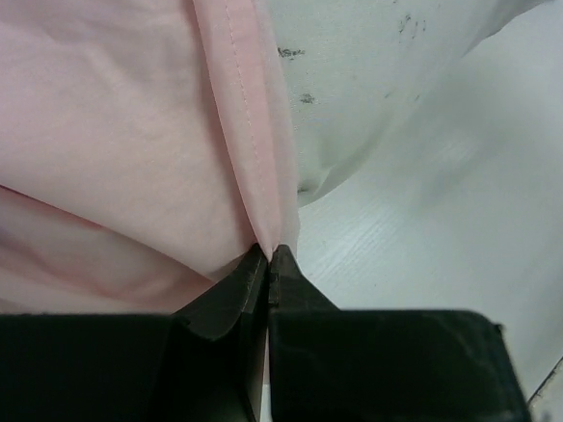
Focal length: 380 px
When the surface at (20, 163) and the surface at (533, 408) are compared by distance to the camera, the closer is the surface at (20, 163).
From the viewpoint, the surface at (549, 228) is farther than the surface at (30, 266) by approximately 10.4 in.
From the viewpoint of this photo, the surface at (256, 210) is 6.0 in away.
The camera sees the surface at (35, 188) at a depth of 5.8 in.
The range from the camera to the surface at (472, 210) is 15.1 in.
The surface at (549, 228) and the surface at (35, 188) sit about 19.5 in from each other.
